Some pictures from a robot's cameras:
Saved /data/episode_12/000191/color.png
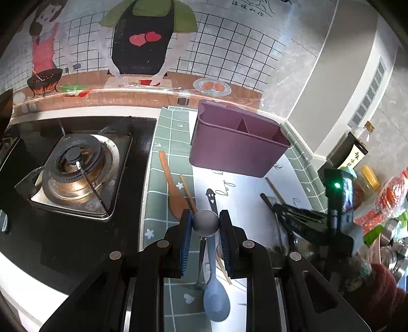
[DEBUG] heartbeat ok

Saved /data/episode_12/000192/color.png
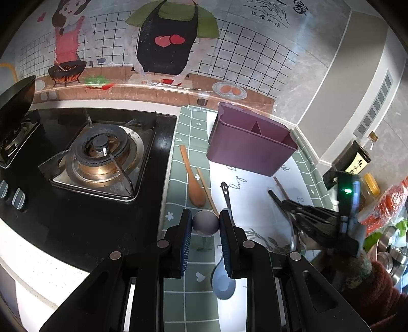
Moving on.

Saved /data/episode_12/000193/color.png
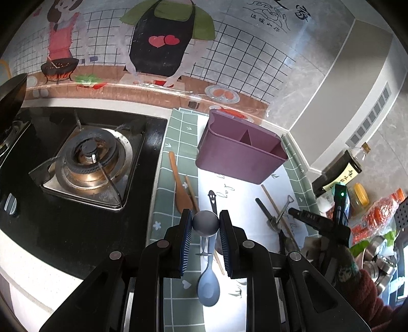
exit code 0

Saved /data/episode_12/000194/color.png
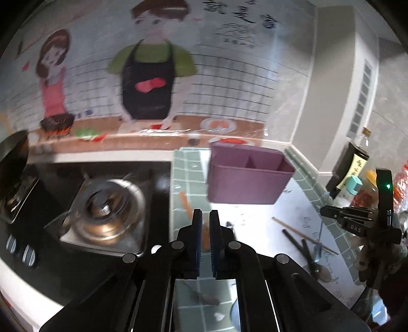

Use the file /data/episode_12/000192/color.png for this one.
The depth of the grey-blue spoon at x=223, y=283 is 19.2 centimeters.
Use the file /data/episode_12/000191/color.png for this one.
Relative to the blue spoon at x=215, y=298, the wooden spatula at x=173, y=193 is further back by 9.2 centimeters.
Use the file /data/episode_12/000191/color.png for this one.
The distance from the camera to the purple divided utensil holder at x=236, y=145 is 27.2 centimeters.
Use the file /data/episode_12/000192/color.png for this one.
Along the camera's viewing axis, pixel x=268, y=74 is 40.2 centimeters out.
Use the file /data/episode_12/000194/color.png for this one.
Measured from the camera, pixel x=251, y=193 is 33.3 centimeters away.
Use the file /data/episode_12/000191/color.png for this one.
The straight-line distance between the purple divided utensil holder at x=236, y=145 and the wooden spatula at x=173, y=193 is 13.8 centimeters.
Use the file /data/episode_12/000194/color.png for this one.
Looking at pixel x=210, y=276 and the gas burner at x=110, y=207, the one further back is the gas burner at x=110, y=207.
